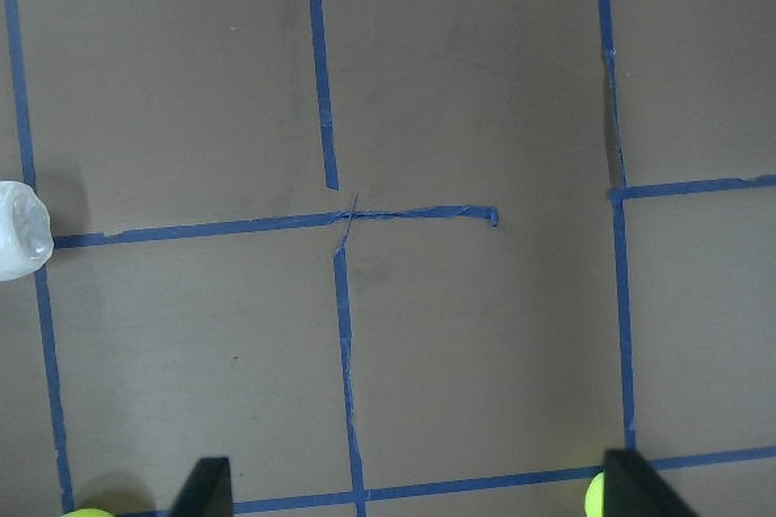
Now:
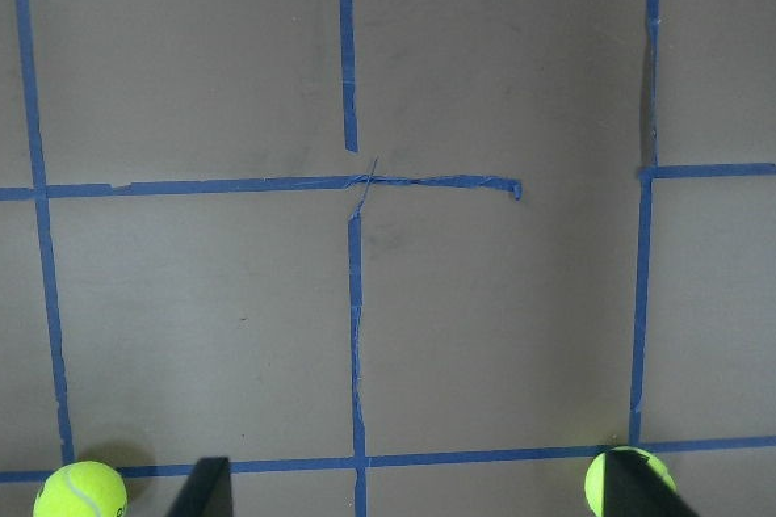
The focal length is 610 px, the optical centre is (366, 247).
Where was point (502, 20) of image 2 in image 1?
[467, 59]
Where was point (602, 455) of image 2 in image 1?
[599, 475]
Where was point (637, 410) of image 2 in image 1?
[631, 428]
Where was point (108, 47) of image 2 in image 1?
[98, 105]
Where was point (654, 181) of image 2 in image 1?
[625, 202]
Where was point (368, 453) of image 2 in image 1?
[366, 486]
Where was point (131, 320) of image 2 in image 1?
[127, 365]
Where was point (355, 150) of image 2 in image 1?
[336, 188]
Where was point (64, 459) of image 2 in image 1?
[65, 509]
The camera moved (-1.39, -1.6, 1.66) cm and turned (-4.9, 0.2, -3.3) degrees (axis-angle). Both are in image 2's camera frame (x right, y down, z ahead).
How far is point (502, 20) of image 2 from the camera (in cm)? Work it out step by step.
Match in image 1: (467, 59)
Lens distortion: small
With the camera's turn undone = (467, 59) rotated by (4.9, -0.2, 3.3) degrees = (480, 7)
Disparity in x = 480 − 502 = -22 px
Pixels from centre = 480 − 366 = 114 px
Depth = (focal length × move right − pixels from centre × move ahead) / disparity = (610 × (-1.39) − 114 × 1.66) / (-22) = (-847.9 − 189.24) / (-22) = -1037.14 / (-22) = 47.1 cm
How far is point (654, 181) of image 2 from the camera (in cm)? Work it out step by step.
Match in image 1: (625, 202)
Lens distortion: small
With the camera's turn undone = (625, 202) rotated by (4.9, -0.2, 3.3) degrees = (628, 164)
Disparity in x = 628 − 654 = -26 px
Pixels from centre = 628 − 366 = 262 px
Depth = (focal length × move right − pixels from centre × move ahead) / disparity = (610 × (-1.39) − 262 × 1.66) / (-26) = (-847.9 − 434.92) / (-26) = -1282.82 / (-26) = 49.3 cm
